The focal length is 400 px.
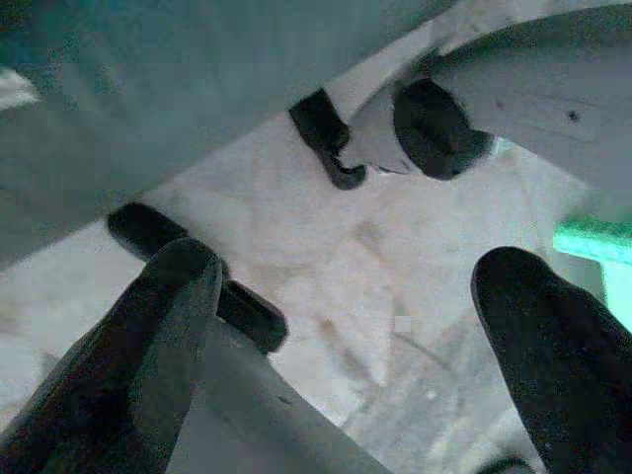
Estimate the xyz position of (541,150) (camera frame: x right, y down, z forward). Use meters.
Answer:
(0.127, -0.049, 0.228)

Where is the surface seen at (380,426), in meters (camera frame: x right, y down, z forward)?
(0.121, 0.372, 0.789)

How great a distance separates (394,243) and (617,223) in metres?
0.492

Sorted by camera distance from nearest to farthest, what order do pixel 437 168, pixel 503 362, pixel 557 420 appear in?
pixel 557 420, pixel 503 362, pixel 437 168

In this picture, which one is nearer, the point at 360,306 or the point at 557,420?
the point at 557,420

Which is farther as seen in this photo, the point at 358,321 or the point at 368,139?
the point at 358,321

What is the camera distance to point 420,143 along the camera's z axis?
31.1 centimetres

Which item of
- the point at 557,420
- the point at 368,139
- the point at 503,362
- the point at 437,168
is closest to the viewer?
the point at 557,420

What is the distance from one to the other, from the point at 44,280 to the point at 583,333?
2.125 feet

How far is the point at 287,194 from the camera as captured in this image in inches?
25.38

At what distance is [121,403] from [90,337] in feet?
0.048

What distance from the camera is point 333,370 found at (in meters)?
0.729

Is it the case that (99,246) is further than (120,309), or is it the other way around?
(99,246)

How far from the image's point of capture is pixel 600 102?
0.186 m

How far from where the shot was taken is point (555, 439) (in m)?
0.072

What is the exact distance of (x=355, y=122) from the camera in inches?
16.73

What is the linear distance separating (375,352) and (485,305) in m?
0.689

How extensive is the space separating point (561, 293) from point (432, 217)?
688mm

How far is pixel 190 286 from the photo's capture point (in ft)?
0.264

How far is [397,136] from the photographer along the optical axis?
335mm

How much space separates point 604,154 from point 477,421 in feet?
2.845

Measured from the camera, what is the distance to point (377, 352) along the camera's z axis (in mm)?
756

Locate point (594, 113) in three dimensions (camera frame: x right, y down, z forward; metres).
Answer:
(0.131, -0.059, 0.190)
